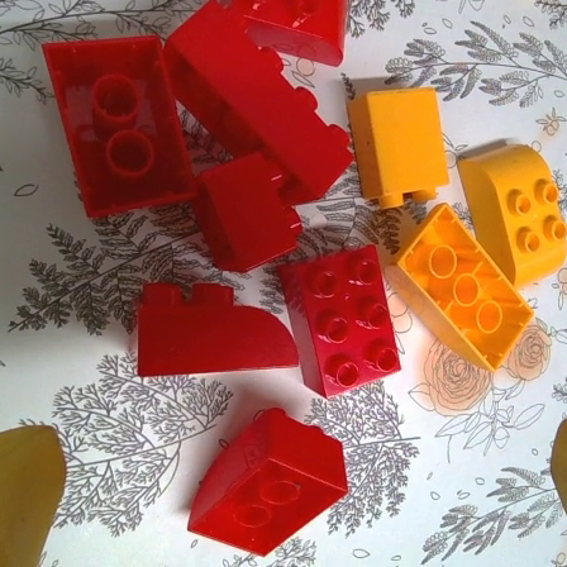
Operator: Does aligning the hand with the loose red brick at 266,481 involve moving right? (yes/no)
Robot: No
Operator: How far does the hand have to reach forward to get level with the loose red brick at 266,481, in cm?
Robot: 3.8 centimeters
